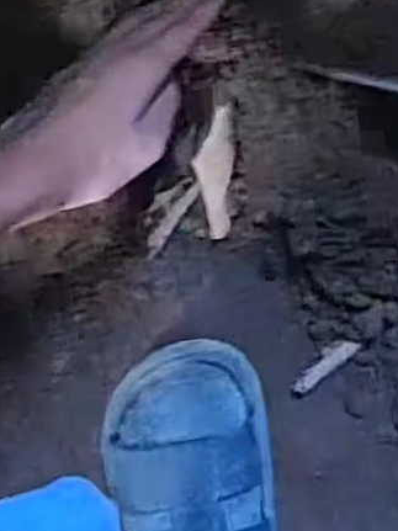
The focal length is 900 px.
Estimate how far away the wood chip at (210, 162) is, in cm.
58.3
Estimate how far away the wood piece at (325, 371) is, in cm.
61.5
